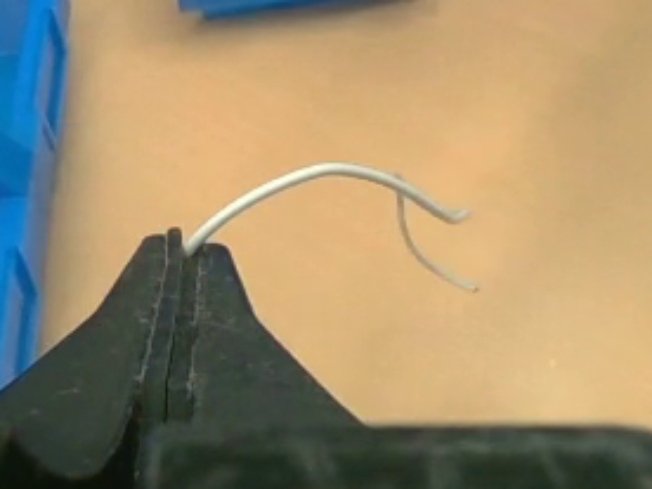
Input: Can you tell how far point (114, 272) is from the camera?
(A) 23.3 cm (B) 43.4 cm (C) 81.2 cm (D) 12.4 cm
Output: B
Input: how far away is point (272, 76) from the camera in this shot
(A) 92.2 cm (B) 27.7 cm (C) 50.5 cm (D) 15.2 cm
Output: C
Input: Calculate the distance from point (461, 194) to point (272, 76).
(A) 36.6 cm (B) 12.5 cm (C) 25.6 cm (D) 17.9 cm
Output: B
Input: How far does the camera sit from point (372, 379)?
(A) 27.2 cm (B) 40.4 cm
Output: B
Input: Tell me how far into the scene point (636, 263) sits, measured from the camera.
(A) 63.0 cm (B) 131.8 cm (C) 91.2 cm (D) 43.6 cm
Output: D
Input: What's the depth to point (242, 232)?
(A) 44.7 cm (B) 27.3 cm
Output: A
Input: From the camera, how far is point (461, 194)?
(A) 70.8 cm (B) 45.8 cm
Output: B
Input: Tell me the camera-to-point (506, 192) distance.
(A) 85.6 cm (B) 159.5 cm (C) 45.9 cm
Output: C
